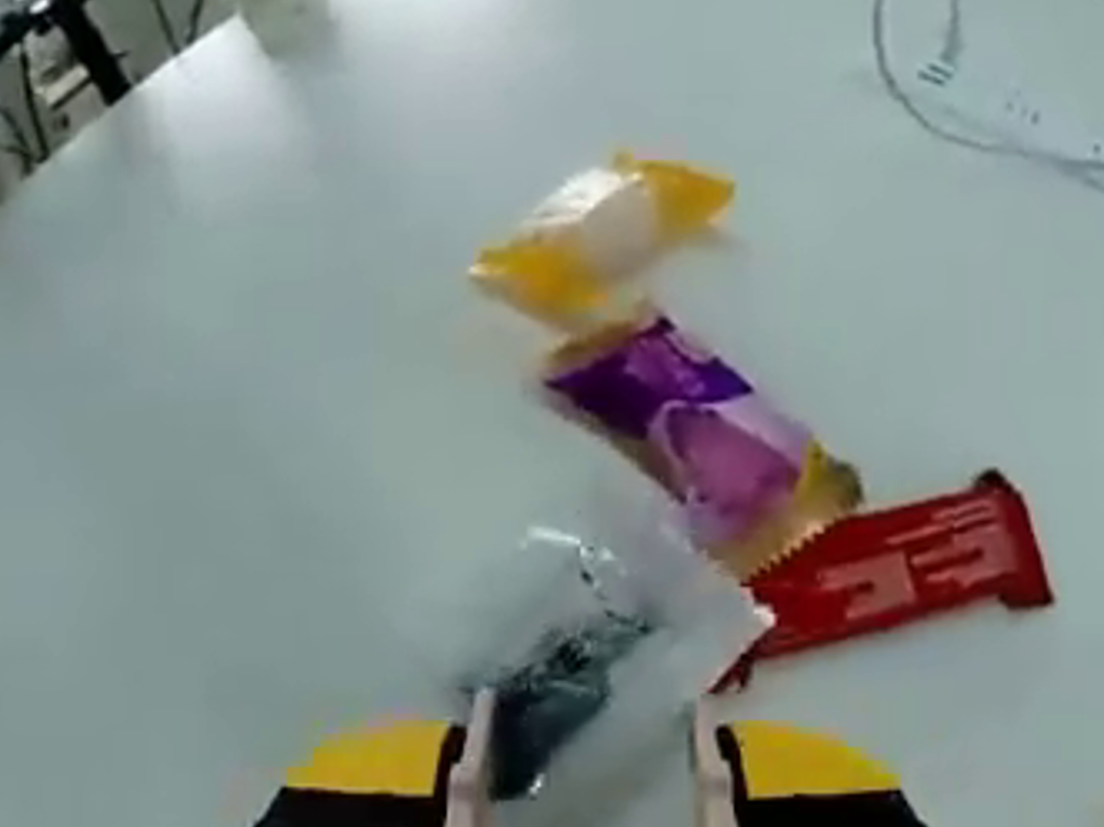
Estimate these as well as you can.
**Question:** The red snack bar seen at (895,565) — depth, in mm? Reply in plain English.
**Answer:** The red snack bar seen at (895,565) appears at a camera distance of 145mm.

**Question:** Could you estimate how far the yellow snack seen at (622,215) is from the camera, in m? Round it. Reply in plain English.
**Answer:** The estimated depth of the yellow snack seen at (622,215) from the camera is 0.21m.

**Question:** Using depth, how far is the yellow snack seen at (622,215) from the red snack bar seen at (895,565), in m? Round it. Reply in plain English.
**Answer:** The yellow snack seen at (622,215) and the red snack bar seen at (895,565) are 0.12m apart.

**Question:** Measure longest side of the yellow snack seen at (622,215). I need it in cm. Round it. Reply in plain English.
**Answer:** Measured along its longest side, the yellow snack seen at (622,215) is about 7cm.

